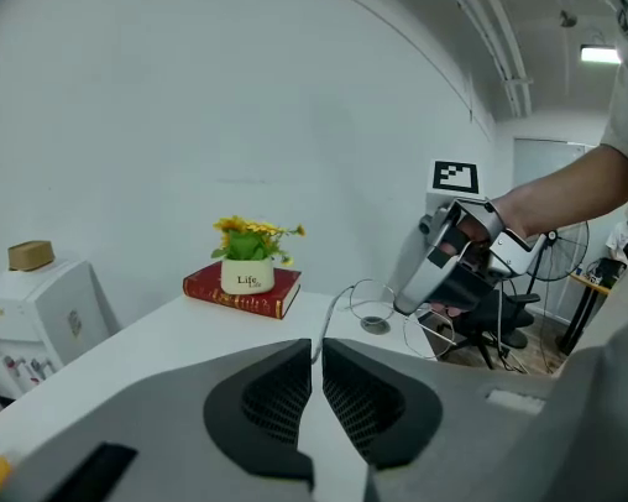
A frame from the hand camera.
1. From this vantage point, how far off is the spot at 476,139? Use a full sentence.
Along the camera's viewing axis, the spot at 476,139 is 148.8 cm out.
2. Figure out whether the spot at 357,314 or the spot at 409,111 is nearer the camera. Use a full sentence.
Looking at the spot at 409,111 and the spot at 357,314, the camera sits closer to the spot at 357,314.
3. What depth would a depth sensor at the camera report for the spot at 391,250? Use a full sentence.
The distance between the camera and the spot at 391,250 comes out to 107.4 cm.
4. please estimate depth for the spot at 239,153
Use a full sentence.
The range from the camera to the spot at 239,153 is 55.6 cm.
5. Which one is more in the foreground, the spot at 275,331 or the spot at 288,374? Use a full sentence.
Of the spot at 275,331 and the spot at 288,374, nearest the camera position is the spot at 288,374.
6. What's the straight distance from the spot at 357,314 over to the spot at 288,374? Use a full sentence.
The estimated distance from the spot at 288,374 to the spot at 357,314 is 39.2 cm.
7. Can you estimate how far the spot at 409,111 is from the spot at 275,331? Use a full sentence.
The spot at 275,331 and the spot at 409,111 are 129.6 cm apart.
